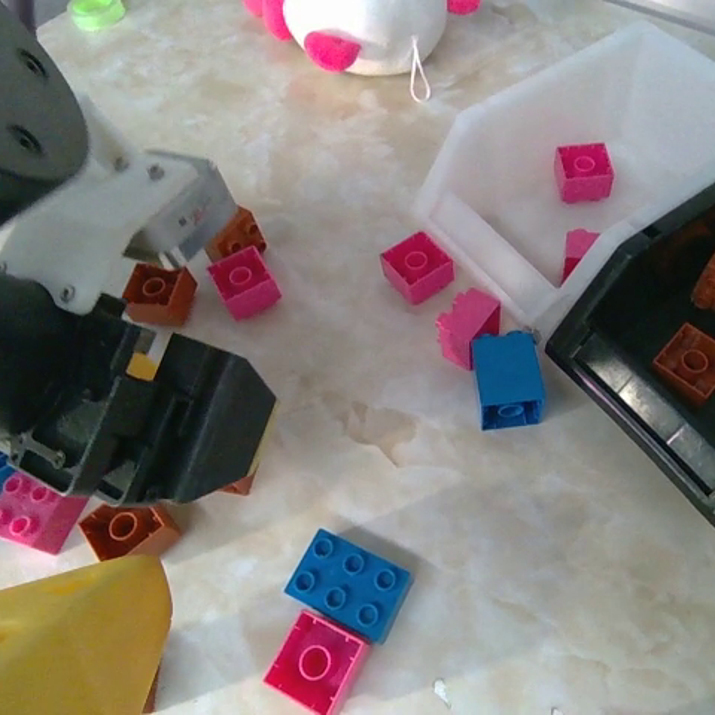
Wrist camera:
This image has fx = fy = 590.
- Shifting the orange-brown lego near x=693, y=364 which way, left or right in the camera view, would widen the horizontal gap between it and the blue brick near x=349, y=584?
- Right
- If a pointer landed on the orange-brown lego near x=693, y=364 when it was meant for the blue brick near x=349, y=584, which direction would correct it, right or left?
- Left
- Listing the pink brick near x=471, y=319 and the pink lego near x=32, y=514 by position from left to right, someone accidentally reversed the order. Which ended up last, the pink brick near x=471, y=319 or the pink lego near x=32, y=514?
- The pink lego
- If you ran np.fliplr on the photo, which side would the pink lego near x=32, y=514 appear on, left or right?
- Right
